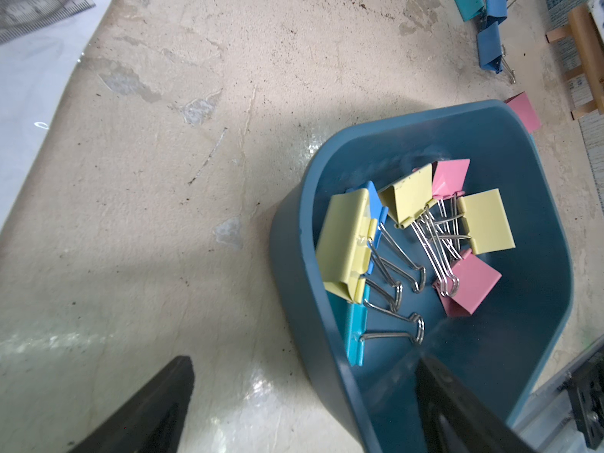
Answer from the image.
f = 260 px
Query: Figure out the distance from the fingertips to the binder clips @ column 344, row 242. Give it in cm.
Result: 5.8
